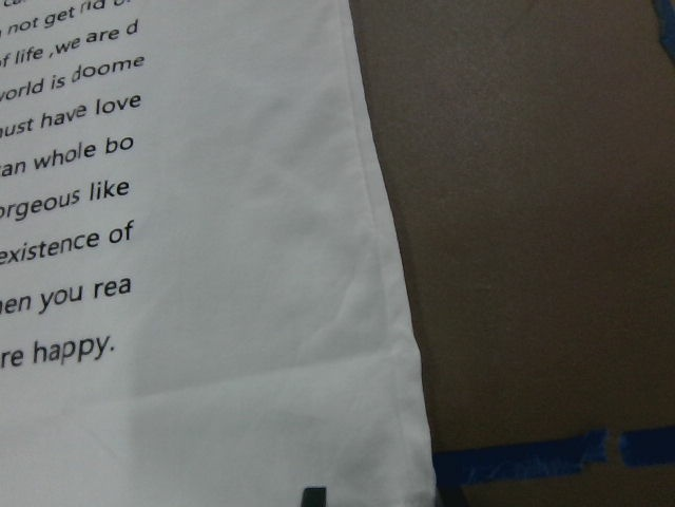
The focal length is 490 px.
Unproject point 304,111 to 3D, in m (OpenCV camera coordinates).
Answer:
(-0.015, -0.059, 0.205)

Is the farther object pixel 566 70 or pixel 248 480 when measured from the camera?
pixel 566 70

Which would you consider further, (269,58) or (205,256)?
(269,58)

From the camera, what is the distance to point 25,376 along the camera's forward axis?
190 millimetres

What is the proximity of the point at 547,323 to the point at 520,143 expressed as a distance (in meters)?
0.068

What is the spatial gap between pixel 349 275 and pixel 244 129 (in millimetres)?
81

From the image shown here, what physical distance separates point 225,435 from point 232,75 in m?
0.152

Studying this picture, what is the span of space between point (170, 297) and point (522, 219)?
13.5cm

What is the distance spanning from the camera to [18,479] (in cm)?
17.6

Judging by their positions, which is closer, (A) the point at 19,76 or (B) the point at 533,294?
(B) the point at 533,294

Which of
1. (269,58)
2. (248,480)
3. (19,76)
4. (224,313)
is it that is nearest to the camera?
(248,480)

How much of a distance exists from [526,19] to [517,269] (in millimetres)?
108

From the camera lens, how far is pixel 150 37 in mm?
238

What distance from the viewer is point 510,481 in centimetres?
14.7

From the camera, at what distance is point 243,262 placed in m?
0.188

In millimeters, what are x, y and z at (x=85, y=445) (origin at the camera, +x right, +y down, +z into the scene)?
(-91, 70, 176)

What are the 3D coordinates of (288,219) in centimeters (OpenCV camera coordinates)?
(-2.0, -1.3, 19.0)

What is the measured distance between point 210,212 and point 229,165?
0.072 ft

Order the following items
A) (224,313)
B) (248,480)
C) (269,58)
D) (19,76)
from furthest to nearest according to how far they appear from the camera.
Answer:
(19,76)
(269,58)
(224,313)
(248,480)

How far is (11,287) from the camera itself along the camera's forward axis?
20.5cm

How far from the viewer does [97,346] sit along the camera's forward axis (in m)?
0.188

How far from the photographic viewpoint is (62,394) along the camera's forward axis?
184mm

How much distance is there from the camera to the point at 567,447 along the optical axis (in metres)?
0.147
